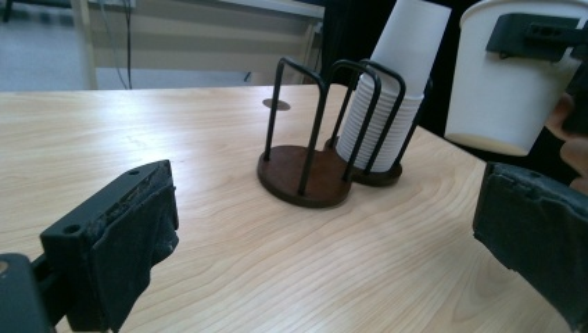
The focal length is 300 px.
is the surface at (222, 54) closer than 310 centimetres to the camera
Yep.

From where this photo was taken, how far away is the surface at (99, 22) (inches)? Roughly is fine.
49 inches from the camera.

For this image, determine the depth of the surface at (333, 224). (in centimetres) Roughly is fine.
Roughly 29 centimetres from the viewpoint.

